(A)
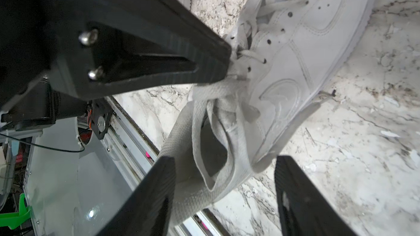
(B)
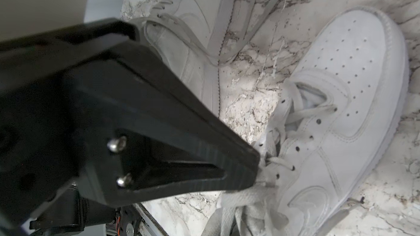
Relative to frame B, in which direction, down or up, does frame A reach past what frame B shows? Down.
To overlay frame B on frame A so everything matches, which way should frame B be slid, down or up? Up.
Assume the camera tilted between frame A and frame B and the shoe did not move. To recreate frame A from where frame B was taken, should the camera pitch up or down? Down.
